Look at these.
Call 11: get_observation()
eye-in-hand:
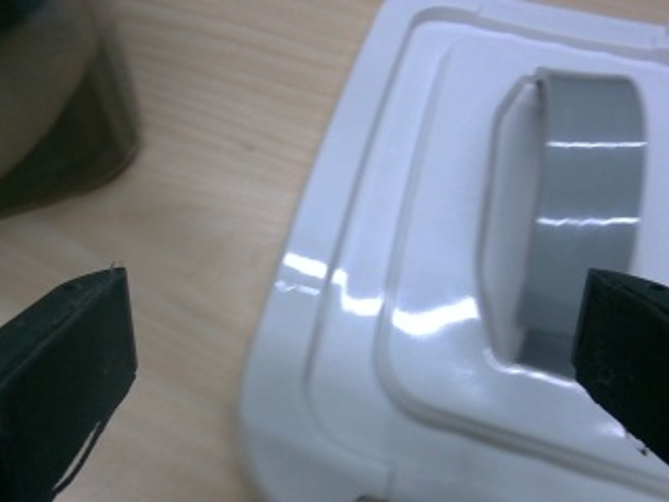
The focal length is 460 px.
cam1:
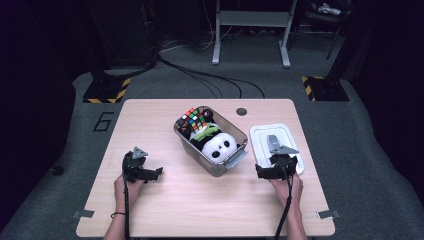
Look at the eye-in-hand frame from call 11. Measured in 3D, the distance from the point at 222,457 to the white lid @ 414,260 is 8.6 cm.
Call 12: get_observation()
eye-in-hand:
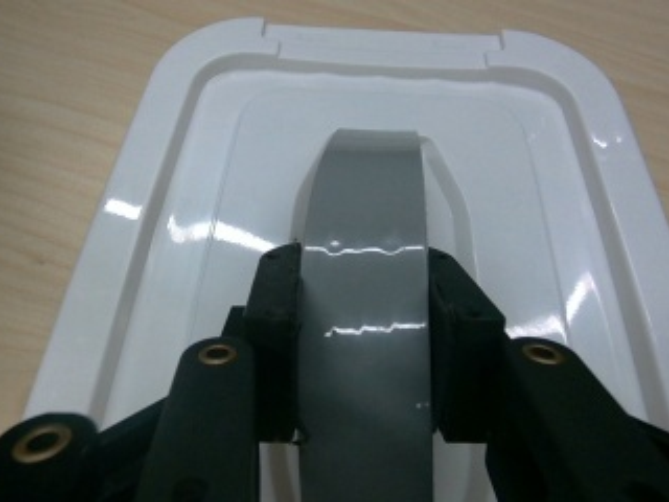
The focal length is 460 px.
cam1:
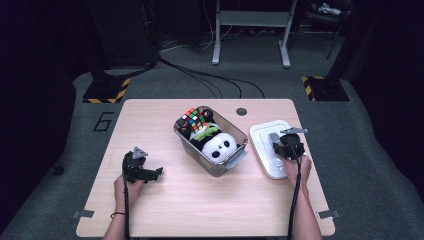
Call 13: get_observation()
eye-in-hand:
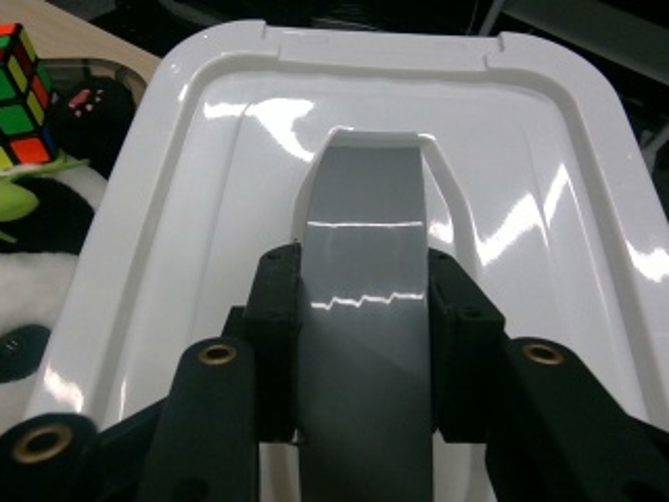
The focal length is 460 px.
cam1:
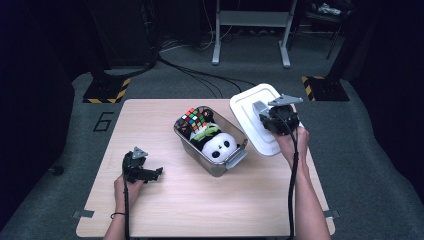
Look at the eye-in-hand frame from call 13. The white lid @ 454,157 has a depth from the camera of 15.9 cm.
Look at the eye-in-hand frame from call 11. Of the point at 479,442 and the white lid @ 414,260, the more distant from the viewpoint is the white lid @ 414,260.
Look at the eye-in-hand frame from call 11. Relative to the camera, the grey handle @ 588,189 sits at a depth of 12.7 cm.
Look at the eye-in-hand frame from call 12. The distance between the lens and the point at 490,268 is 13.8 cm.
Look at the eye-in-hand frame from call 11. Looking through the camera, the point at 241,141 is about 18.1 cm away.
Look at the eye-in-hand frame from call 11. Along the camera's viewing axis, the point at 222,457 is 12.4 cm out.
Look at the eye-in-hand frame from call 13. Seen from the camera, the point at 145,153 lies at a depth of 15.1 cm.
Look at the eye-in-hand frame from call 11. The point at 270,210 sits 16.5 cm from the camera.
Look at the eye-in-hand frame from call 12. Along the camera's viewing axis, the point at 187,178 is 15.9 cm out.
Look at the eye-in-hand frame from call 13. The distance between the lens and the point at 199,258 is 13.3 cm.
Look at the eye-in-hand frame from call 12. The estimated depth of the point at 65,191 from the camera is 17.1 cm.
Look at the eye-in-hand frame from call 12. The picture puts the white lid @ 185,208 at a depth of 15.1 cm.
